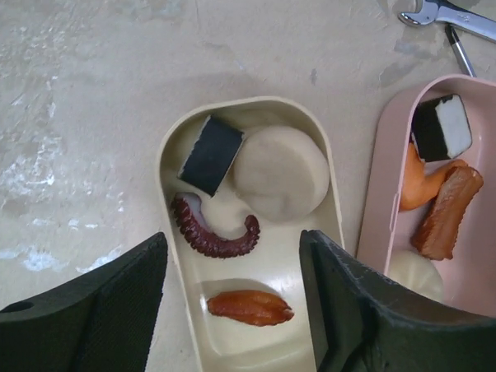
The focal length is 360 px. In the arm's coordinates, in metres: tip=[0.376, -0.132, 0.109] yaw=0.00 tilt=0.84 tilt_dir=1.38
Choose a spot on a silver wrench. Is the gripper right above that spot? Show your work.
Silver wrench: at (438, 10)
Where the gripper would land: (216, 211)
Gap right in the picture ≈ 0.164 m
Gap up in the picture ≈ 0.148 m
Picture right, in the arm's axes = (cos(yaw), sin(yaw)) = (cos(0.00), sin(0.00)) = (1.000, 0.000)
Picture up, in the arm's axes = (-sin(yaw), cos(yaw)) = (0.000, 1.000)
Move = gap right * picture right + gap up * picture up = 0.164 * (1.000, 0.000) + 0.148 * (0.000, 1.000) = (0.164, 0.148) m
New position = tip + move = (0.376, -0.132) + (0.164, 0.148) = (0.540, 0.016) m
Length of the move = sqrt(0.164^2 + 0.148^2) = 0.221 m
Lined up (within 0.02 m)? 0.221 >= 0.02, so no
